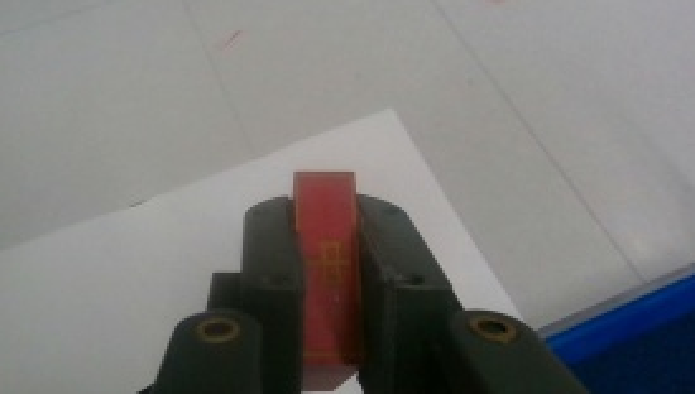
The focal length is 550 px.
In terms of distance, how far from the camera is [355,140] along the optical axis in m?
0.189

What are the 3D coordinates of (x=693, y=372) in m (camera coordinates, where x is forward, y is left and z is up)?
(0.147, -0.085, -0.044)

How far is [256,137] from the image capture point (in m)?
0.189

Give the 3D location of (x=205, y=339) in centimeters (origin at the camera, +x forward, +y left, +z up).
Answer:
(6.7, 1.8, -1.8)

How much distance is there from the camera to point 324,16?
218 mm

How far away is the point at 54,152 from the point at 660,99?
21.3cm

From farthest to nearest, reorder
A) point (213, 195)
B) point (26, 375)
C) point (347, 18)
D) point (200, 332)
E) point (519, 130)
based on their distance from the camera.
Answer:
point (347, 18) > point (519, 130) > point (213, 195) > point (26, 375) > point (200, 332)

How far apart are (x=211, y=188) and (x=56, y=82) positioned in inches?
3.05

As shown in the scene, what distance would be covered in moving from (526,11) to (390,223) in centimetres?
16.3

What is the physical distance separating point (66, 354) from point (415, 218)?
11.2cm

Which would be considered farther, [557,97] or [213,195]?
[557,97]

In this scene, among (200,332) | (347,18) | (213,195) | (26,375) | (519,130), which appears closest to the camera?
(200,332)

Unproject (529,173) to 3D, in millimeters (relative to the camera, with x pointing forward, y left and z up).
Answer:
(190, -59, 8)

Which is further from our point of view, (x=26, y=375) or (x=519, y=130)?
(x=519, y=130)

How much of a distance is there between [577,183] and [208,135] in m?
0.123

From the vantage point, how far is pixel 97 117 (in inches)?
7.38

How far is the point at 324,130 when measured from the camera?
193 millimetres

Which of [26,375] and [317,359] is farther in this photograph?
[26,375]

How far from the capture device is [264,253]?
0.085m

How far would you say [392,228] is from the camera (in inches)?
3.72

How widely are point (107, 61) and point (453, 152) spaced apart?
13.2 cm

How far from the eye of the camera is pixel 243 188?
0.582 ft

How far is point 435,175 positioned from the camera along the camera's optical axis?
18.7 cm
